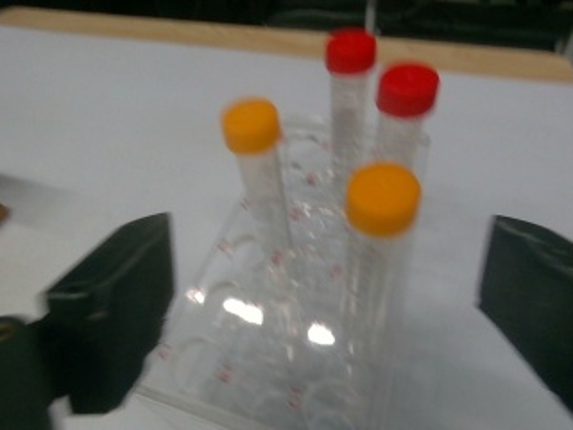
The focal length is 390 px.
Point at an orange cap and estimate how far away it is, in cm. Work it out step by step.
Position in the image: (384, 185)
Edge pixels: (383, 163), (383, 235)
Apparent size = 235 − 163 = 72 px
Actual size ≈ 2.1 cm
Distance = focal length × actual size / apparent size = 390 × 2.1 / 72 = 11.4 cm
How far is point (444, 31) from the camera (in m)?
1.677
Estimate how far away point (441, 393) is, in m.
0.184
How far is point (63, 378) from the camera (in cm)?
6.4
